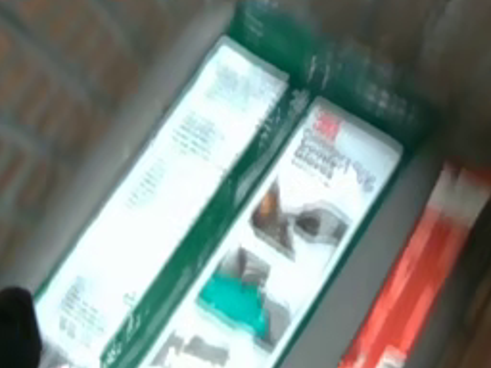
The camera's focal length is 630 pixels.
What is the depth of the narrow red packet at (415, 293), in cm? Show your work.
Real size ≈ 2.8 cm
Edges: (388, 280), (432, 302)
Apparent size = √((432 - 388)² + (302 - 280)²) = 49 px
Depth = focal length × real size / apparent size = 630 × 2.8 / 49 = 36.0 cm
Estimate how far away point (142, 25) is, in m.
0.329
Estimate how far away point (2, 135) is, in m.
0.273
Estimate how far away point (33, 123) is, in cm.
28.9
